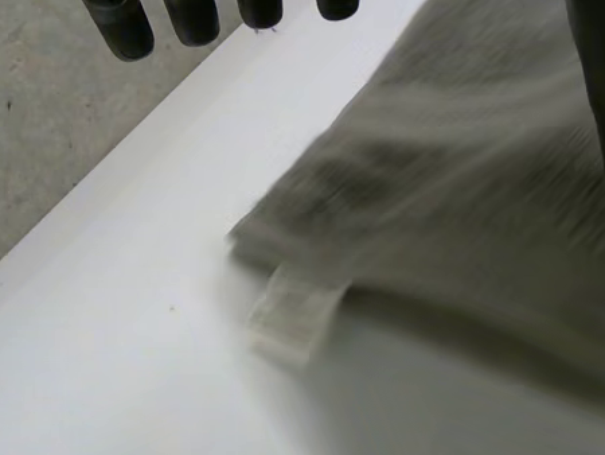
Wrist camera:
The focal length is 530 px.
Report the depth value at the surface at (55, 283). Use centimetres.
~39.2 centimetres
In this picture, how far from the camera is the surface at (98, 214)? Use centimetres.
~44.8 centimetres
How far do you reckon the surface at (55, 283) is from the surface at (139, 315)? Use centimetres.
~14.3 centimetres
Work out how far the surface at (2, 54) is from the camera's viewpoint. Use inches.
~21.1 inches
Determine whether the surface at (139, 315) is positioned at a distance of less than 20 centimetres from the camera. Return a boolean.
false
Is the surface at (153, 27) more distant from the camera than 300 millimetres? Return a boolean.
true
